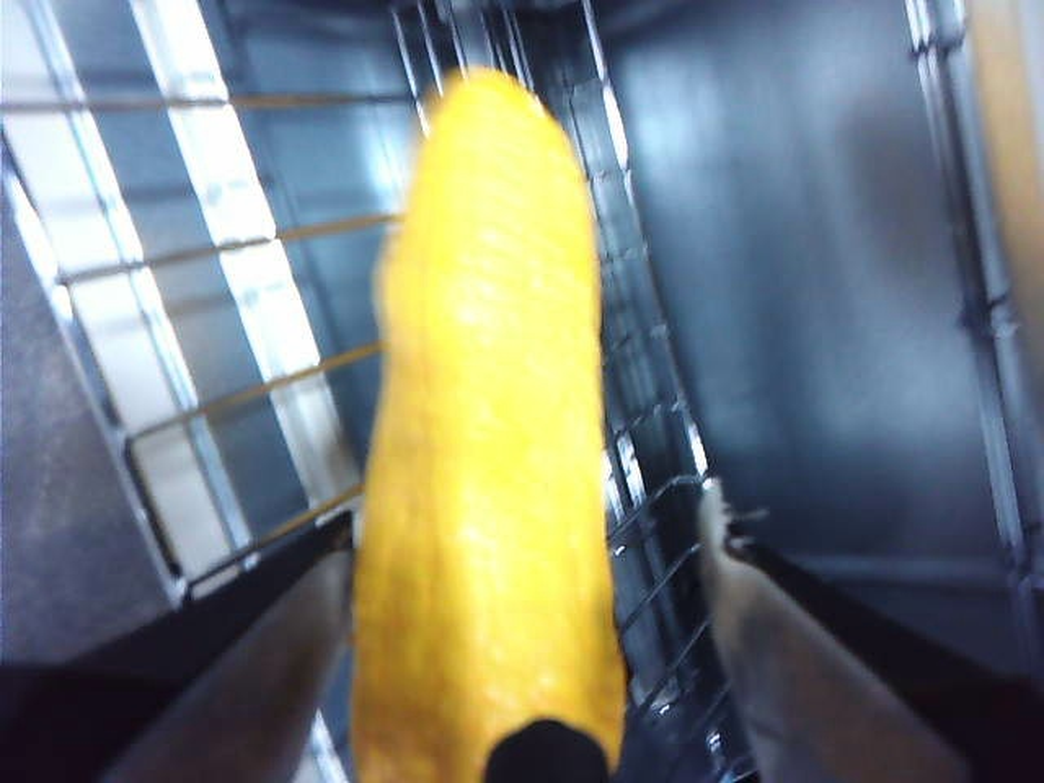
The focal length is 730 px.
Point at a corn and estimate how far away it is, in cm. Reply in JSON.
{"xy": [482, 473], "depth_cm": 11.4}
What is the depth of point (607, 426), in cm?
26.3
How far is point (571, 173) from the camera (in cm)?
14.5
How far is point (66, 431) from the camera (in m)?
0.16
